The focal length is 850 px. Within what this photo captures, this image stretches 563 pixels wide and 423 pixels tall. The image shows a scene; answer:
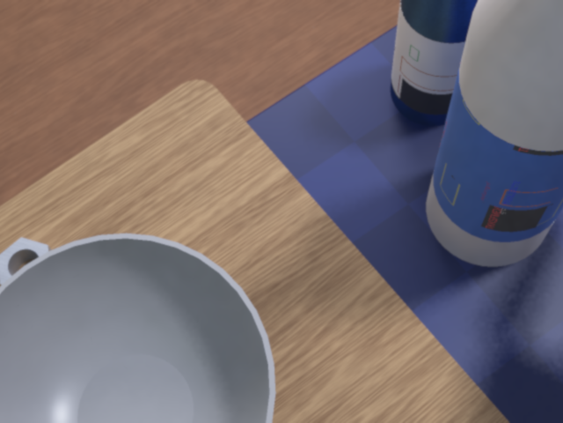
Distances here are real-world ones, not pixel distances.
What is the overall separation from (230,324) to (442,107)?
195mm

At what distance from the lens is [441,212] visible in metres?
0.50

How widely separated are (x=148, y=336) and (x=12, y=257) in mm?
100

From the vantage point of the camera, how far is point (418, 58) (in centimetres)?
50.1

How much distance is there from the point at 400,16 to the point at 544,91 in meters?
0.16

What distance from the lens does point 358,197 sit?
0.55m

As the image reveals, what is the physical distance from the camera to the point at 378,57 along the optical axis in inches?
23.11

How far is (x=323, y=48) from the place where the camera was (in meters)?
1.56

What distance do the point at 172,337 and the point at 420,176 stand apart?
0.616 feet

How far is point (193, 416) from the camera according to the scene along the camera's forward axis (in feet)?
1.60

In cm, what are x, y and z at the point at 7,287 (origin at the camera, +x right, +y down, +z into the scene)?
(-14.9, 4.1, 45.7)

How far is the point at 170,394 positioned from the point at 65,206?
14.6 centimetres

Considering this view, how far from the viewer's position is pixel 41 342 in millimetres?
489

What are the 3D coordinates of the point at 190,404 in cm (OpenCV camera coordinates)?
(-5.3, 11.2, 49.0)

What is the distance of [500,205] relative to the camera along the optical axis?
0.44 m

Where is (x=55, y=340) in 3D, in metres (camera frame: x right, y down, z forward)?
(-0.133, 0.076, 0.494)

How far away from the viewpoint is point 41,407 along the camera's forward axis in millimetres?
485
